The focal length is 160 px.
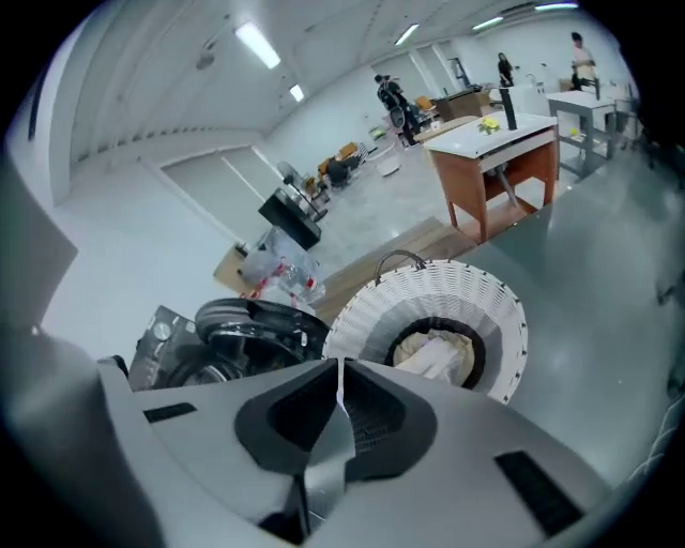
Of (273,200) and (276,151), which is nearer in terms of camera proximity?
(273,200)

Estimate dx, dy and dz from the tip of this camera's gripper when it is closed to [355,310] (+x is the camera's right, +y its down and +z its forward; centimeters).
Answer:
(4.5, 4.1, 35.4)

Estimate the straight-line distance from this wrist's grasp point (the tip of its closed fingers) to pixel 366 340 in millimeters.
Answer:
430

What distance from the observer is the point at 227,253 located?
5.312 feet

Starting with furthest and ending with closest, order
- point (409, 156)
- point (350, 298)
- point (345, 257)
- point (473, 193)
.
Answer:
point (409, 156) → point (345, 257) → point (350, 298) → point (473, 193)

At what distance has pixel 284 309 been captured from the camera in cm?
39.7

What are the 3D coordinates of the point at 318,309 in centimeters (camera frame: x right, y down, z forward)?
(-22.1, 28.5, 144.7)

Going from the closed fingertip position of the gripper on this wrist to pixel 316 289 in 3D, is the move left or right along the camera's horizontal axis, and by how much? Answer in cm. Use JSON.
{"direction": "left", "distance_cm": 24.3}

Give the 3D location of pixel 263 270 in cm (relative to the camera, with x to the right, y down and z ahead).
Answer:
(-84.2, -8.8, 162.7)

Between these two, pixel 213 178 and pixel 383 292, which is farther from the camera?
pixel 213 178

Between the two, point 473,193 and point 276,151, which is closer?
point 473,193

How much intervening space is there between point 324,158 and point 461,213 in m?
5.071

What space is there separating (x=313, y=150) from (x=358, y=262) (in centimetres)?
497.4

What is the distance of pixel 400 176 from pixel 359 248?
5.481ft

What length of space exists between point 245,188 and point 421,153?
345.5 centimetres

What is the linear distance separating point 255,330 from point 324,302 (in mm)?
1090

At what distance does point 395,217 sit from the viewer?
177.3 centimetres

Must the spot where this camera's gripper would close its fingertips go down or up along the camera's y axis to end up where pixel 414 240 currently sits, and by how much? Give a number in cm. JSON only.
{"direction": "up", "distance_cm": 36.4}

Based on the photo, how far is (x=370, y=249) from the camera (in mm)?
1710

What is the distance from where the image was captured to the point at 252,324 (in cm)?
36.6

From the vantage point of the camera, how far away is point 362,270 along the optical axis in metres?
1.421

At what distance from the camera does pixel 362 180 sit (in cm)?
337.2

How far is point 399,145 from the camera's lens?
3346mm

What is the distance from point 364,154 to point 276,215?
3869mm

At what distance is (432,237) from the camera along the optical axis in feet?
3.554

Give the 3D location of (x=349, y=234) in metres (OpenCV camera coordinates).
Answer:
(0.093, -0.606, 2.203)

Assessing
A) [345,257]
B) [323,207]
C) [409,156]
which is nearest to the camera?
[345,257]
